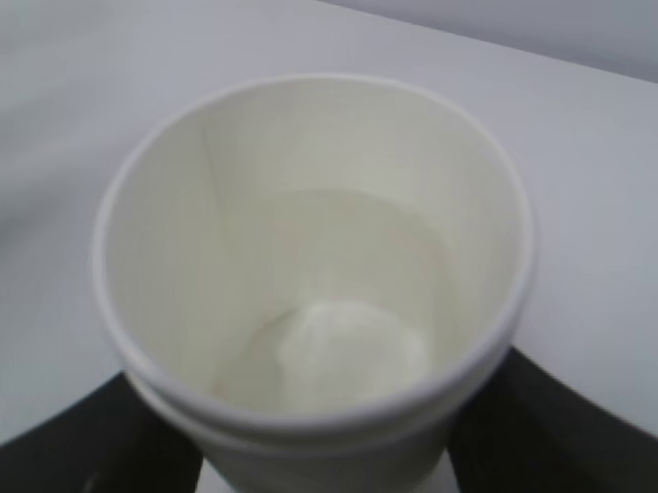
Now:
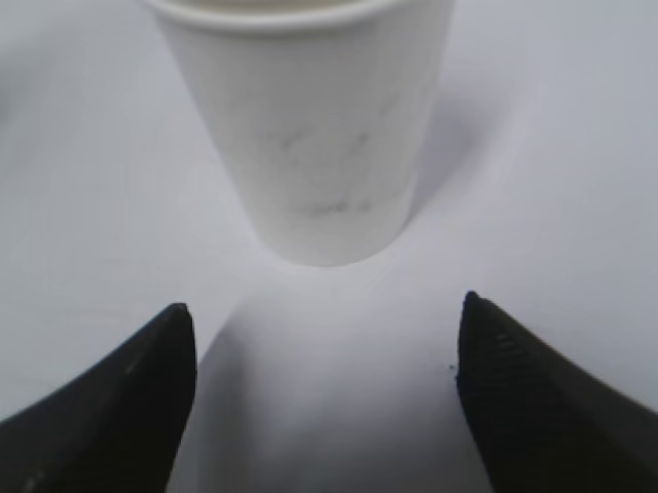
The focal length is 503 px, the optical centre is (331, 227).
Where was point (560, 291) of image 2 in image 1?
out of view
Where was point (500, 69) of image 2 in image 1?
[573, 294]
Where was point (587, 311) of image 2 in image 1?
out of view
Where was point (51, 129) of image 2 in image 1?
[78, 271]
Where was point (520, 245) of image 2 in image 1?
out of view
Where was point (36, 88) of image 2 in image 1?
[78, 215]
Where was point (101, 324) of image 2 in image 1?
out of view
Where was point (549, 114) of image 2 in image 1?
[628, 373]
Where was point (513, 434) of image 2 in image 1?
on the gripper
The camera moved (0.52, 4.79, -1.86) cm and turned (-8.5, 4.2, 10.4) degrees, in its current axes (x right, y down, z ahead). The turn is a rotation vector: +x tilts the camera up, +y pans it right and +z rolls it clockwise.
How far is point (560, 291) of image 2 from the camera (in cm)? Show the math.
Match in image 1: out of view, so can't triangulate
Depth ≈ 14.2 cm
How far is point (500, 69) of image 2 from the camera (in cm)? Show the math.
Match in image 1: (573, 294)
Lens distortion: small
Corrected for the turn = (573, 294) rotated by (8.5, -4.2, -10.4) degrees = (530, 179)
Disparity in y = 179 - 69 = 110 px
Pixels from centre = 179 - 227 = -48 px
Depth = (focal length × move down - pixels from centre × move ahead) / disparity = (503 × 4.79 - (-48) × (-1.86)) / 110 = (2409.37 - 89.28) / 110 = 2320.09 / 110 = 21.1 cm
